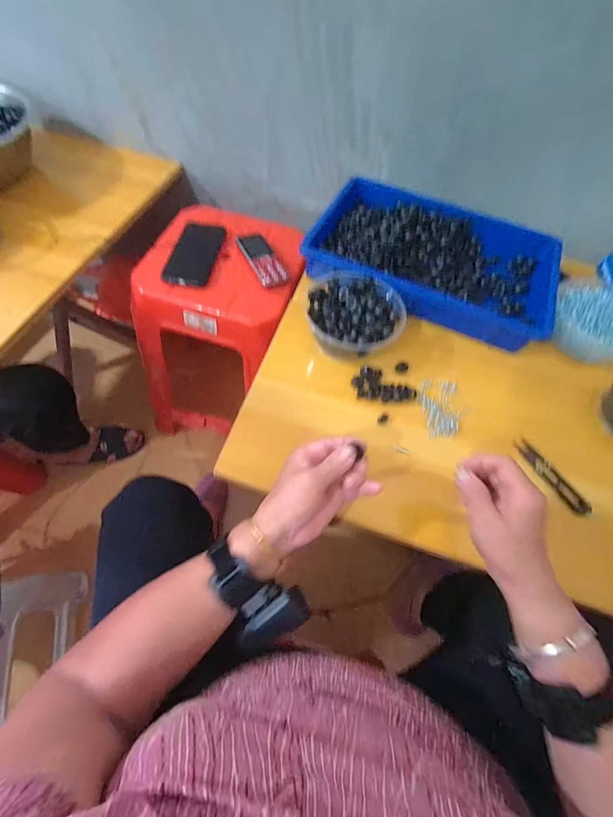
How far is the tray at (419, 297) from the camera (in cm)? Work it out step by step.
Edge pixels: (313, 225), (555, 306)
Physical span across the line of sight ≈ 40.6 cm
Span in pixels = sqrt((555 - 313)^2 + (306 - 225)^2) = 255 px
Focal length ≈ 350 px
Distance from the camera = focal length * physical span / span in pixels = 350 * 40.6 / 255 = 55.7 cm
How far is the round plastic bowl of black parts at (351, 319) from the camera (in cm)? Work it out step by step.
Edge pixels: (306, 313), (407, 313)
Physical span across the line of sight ≈ 13.8 cm
Span in pixels = 407 - 306 = 101 px
Distance from the camera = focal length * physical span / span in pixels = 350 * 13.8 / 101 = 47.8 cm
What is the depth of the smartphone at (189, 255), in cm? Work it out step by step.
Edge pixels: (206, 224), (182, 286)
Physical span across the line of sight ≈ 11.6 cm
Span in pixels = sqrt((206 - 182)^2 + (286 - 224)^2) = 66 px
Distance from the camera = focal length * physical span / span in pixels = 350 * 11.6 / 66 = 61.5 cm
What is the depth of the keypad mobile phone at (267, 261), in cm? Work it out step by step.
Edge pixels: (248, 235), (280, 287)
Physical span across the line of sight ≈ 10.8 cm
Span in pixels = sqrt((280 - 248)^2 + (287 - 235)^2) = 61 px
Distance from the camera = focal length * physical span / span in pixels = 350 * 10.8 / 61 = 62.0 cm
